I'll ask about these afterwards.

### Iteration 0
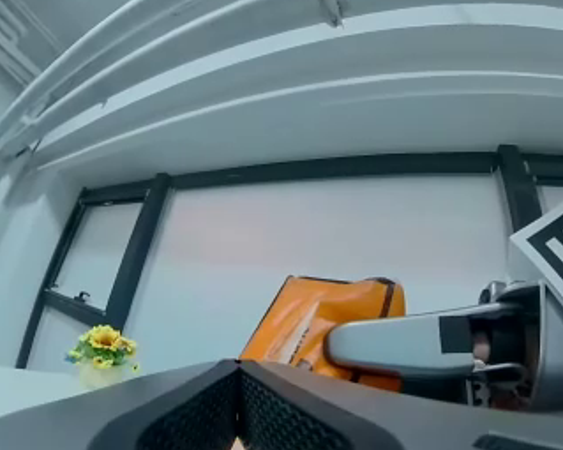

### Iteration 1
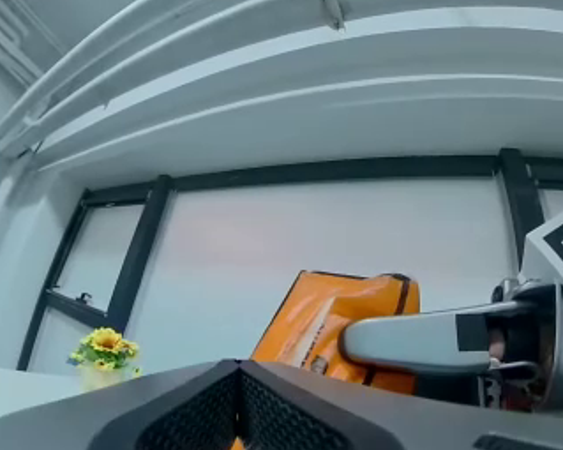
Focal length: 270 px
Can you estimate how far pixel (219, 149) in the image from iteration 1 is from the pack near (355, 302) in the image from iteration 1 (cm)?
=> 118.6 centimeters
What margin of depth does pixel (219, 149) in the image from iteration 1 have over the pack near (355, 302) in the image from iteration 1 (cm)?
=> 105.9 centimeters
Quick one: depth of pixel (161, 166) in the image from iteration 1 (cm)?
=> 140.7 centimeters
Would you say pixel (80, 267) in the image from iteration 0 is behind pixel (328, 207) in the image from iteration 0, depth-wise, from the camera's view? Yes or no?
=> Yes
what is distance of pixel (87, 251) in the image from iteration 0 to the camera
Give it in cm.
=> 152.7 centimeters
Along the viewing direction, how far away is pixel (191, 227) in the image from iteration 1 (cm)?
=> 134.3 centimeters
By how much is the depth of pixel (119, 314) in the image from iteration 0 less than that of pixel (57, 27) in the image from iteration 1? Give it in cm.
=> 51.8 centimeters
